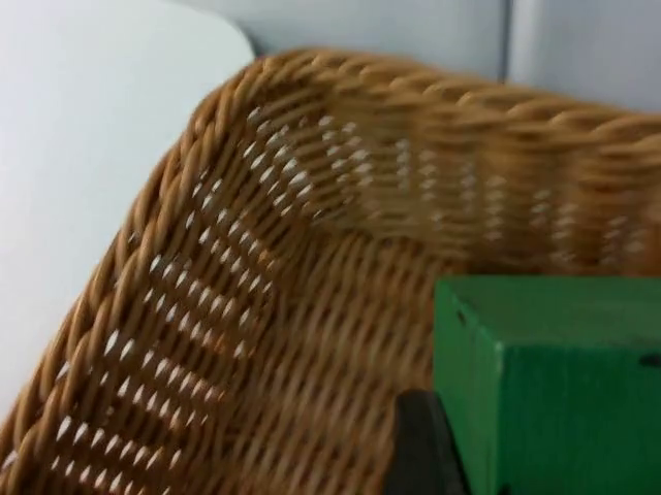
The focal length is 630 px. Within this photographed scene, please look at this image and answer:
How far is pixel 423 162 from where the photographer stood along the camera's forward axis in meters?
0.197

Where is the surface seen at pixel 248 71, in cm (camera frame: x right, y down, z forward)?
(-2.5, -6.0, 19.4)

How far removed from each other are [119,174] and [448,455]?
0.732ft

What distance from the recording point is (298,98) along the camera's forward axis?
0.640 ft

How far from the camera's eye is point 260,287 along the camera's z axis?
0.211 m

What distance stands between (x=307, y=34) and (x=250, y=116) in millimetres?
100

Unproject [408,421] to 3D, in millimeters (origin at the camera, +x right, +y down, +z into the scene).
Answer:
(13, 25, 102)

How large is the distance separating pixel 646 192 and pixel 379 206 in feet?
0.272

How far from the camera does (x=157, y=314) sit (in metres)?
0.180

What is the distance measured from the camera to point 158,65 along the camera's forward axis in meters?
0.298

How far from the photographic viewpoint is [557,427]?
76 mm

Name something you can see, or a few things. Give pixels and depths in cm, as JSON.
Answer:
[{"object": "green cube", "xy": [553, 382], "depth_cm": 7.7}]

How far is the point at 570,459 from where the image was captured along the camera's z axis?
0.076 metres

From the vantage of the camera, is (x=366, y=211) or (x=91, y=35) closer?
(x=366, y=211)

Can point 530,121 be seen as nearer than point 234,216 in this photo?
Yes

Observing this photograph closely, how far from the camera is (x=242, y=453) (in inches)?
7.82

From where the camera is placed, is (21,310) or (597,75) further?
(21,310)

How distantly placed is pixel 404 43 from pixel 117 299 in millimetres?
150
